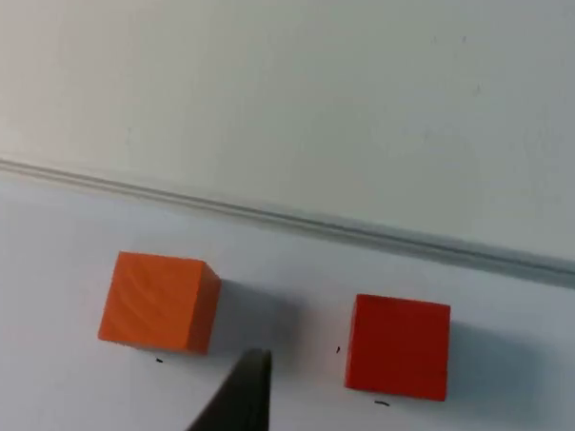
- Estimate depth: point (376, 81).
A. 22 cm
B. 39 cm
- B
- Straight-line distance, point (337, 65) to point (376, 81)? No need to be exact.
- 3 cm
- Which lies at a shorter distance from the camera: point (348, 349) or point (444, 128)?
A. point (444, 128)
B. point (348, 349)
- B
- Measure how much further back point (260, 65) is relative to point (209, 295).
A. 7 cm
B. 25 cm
C. 4 cm
D. 13 cm
- A
